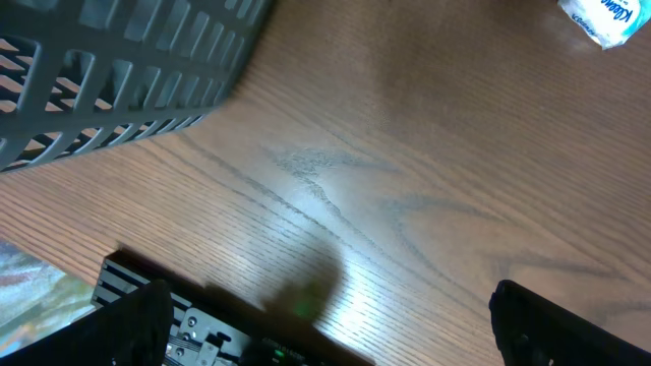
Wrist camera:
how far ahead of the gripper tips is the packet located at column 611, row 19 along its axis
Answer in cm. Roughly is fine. 19 centimetres.
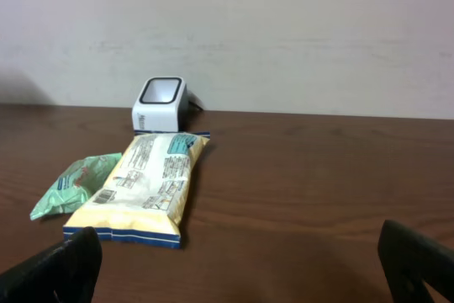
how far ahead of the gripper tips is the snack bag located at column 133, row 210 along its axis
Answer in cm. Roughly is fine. 17 centimetres.
